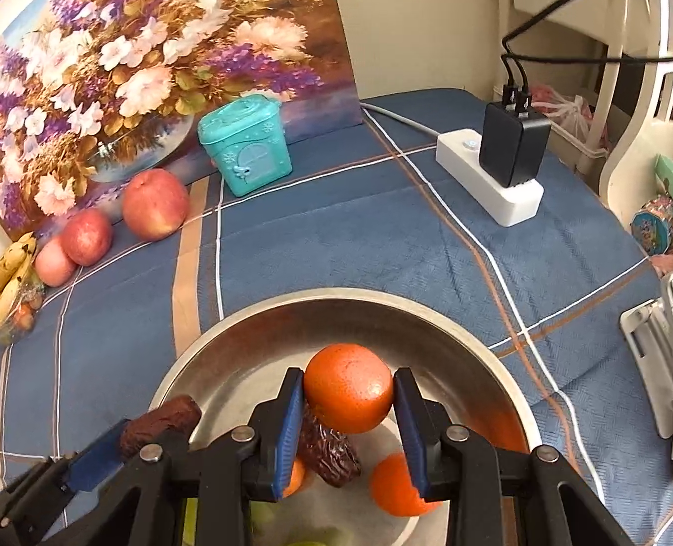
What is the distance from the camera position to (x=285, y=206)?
11.20 inches

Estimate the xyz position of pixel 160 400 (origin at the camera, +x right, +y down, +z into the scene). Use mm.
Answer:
(-115, 80, 163)

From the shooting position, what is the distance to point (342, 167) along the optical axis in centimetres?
31.1

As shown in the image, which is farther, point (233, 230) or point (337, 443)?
point (233, 230)

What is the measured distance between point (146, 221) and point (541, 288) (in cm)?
36.4

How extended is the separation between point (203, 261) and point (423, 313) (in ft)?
0.639

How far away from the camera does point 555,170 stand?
10.54 inches

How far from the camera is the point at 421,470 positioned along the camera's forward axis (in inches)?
2.57

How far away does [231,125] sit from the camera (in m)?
0.252

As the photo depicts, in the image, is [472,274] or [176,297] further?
[176,297]

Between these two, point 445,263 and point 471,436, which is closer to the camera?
point 471,436

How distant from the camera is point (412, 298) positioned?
0.203m

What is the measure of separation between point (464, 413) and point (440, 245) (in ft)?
0.401

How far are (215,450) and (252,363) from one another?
130 millimetres

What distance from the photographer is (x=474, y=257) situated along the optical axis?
20.8cm

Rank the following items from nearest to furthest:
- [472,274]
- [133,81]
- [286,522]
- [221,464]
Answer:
[221,464] < [286,522] < [472,274] < [133,81]

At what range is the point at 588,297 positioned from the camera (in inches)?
7.11

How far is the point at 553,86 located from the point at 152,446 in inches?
22.85

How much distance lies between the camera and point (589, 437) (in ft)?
0.409

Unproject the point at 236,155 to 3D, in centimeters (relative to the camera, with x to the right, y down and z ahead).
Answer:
(-9.9, -11.7, 27.6)

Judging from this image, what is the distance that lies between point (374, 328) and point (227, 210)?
0.677ft

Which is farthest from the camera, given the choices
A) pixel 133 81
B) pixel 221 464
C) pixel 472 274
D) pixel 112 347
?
pixel 133 81

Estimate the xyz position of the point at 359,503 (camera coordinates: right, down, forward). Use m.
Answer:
(0.012, 0.131, 0.139)
